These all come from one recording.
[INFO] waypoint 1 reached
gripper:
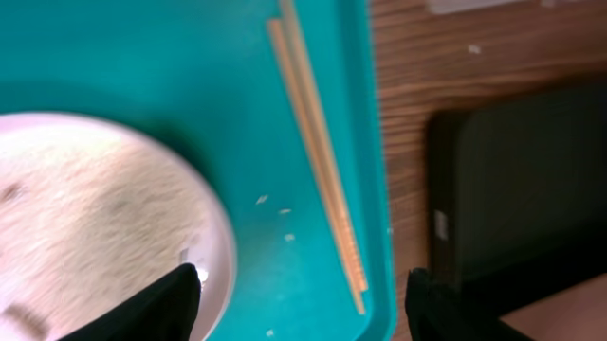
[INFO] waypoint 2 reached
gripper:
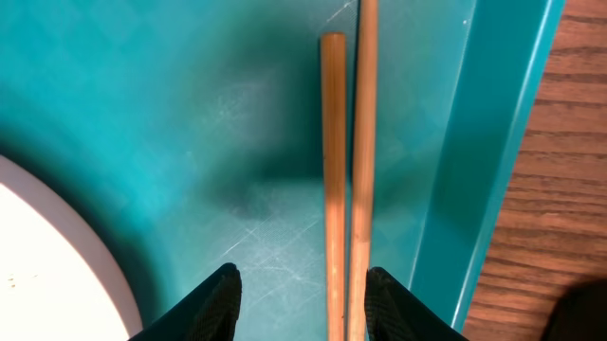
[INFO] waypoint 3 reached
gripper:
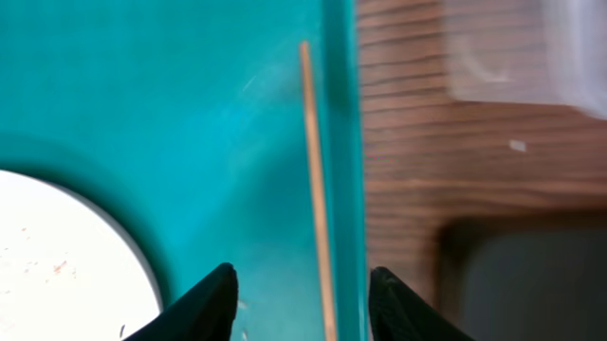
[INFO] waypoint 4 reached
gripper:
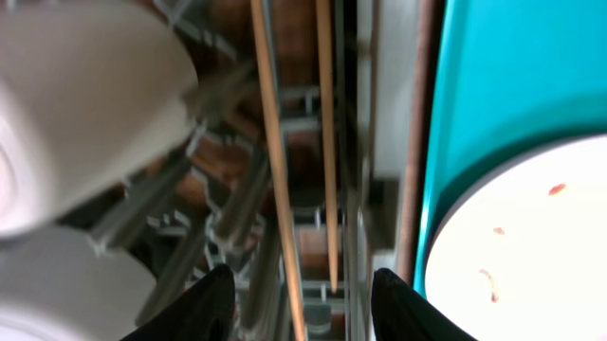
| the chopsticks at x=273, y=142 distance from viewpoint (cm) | 15.8 |
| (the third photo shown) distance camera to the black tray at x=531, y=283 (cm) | 19.5 |
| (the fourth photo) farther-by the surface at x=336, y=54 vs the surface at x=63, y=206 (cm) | 6.0 |
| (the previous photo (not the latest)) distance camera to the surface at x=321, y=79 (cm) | 17.3 |
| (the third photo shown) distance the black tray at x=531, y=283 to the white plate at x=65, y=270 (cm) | 28.7 |
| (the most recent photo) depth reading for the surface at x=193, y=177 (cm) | 20.1 |
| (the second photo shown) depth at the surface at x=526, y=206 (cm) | 11.6 |
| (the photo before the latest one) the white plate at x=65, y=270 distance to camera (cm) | 18.0 |
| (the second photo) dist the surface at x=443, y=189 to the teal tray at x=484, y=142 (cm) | 2.2 |
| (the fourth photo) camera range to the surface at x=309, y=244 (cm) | 21.7 |
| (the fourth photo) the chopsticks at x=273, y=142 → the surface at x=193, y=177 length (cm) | 7.4 |
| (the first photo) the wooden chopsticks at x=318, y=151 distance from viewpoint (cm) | 22.2 |
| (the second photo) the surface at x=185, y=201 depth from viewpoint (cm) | 11.4 |
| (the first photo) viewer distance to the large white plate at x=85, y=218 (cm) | 18.4 |
